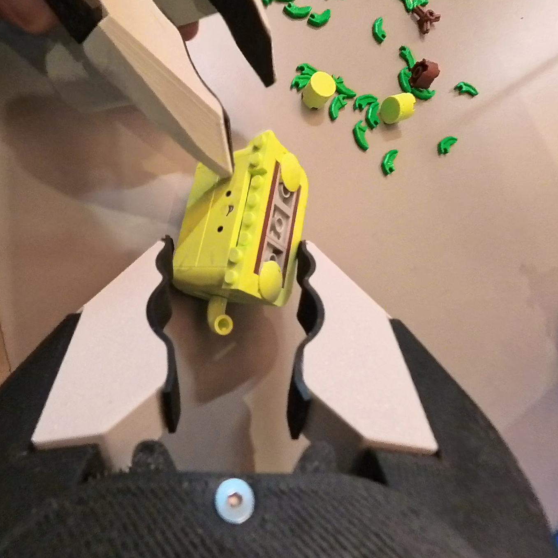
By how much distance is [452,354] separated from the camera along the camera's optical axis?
0.216m

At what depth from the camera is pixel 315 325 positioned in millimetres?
103

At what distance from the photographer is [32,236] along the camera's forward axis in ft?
0.446

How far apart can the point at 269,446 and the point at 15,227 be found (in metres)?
0.157

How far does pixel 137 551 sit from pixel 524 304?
270 mm

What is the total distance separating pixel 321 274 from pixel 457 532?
7.1cm

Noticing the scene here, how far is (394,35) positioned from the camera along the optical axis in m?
0.241

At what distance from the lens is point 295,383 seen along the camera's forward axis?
0.080 meters

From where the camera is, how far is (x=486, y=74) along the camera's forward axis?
270mm

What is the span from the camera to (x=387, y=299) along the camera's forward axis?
0.671 ft

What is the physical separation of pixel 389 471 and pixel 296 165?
0.118 meters

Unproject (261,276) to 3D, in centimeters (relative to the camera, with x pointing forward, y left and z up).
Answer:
(12.8, 0.8, 0.1)

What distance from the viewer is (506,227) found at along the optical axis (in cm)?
25.1

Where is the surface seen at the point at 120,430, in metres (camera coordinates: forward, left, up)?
(0.061, 0.031, -0.029)

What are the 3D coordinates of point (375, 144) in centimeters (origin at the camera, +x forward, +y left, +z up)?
(22.0, -5.8, 8.6)

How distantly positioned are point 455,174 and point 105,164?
8.76 inches

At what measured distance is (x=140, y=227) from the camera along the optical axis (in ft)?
0.510
